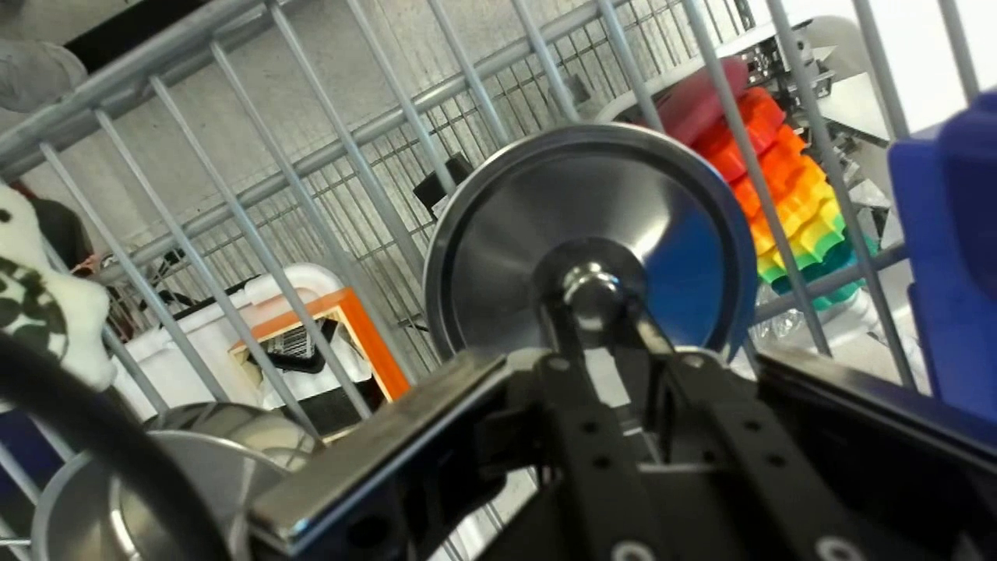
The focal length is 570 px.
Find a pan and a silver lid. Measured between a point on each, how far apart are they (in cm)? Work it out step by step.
Pan: pixel (85, 499), depth: about 18.4 cm
Silver lid: pixel (514, 227), depth: about 18.0 cm
Difference across the image: about 16.3 cm
Depth difference = 18.4 - 18.0 = 0.4 cm
Straight-line distance = sqrt(difference across the image^2 + depth difference^2) = sqrt(16.3^2 + 0.4^2) = 16.3 cm
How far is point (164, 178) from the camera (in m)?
0.894
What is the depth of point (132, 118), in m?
0.869
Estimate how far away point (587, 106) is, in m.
0.725
